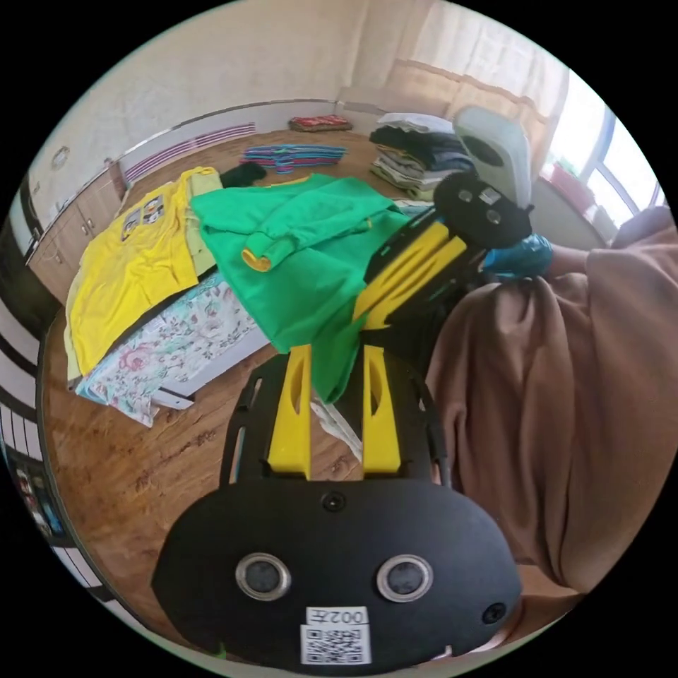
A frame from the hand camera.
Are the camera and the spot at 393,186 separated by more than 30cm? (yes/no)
Yes
